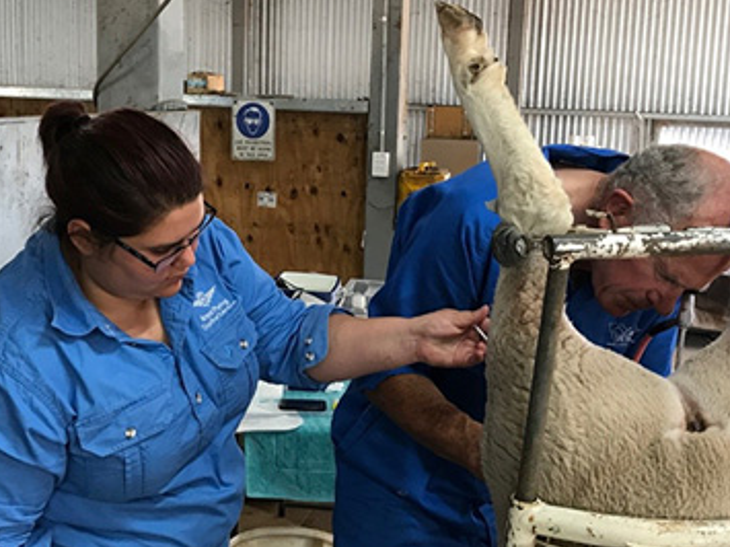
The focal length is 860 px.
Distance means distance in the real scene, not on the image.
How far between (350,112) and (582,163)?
160 inches

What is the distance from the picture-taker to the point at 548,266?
0.96 m

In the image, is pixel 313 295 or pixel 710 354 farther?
pixel 313 295

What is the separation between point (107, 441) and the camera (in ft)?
4.96

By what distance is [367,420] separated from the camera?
6.81 ft

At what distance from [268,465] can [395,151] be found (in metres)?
2.24

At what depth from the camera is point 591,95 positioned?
11.2m

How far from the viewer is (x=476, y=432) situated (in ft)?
5.80

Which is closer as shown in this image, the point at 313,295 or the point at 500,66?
the point at 500,66

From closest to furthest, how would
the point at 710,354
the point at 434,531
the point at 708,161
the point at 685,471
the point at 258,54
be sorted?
the point at 685,471
the point at 710,354
the point at 708,161
the point at 434,531
the point at 258,54

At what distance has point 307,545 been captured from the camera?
3.14m

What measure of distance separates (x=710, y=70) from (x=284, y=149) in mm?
6749

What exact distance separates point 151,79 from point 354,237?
344cm

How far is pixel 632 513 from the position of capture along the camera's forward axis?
104 cm

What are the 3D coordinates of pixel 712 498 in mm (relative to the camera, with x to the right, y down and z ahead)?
(411, 266, 1042)

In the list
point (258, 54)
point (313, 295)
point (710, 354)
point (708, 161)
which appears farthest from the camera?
point (258, 54)

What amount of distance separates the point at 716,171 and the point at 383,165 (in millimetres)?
3423

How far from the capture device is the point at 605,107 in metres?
11.1

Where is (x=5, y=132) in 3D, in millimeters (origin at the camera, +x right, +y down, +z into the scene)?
(-829, -325, 1946)

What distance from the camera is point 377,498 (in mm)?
2043

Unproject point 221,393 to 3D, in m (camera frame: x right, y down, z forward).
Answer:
(-0.29, 0.24, 1.76)

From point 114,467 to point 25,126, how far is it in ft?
3.01

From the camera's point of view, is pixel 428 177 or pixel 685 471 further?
pixel 428 177
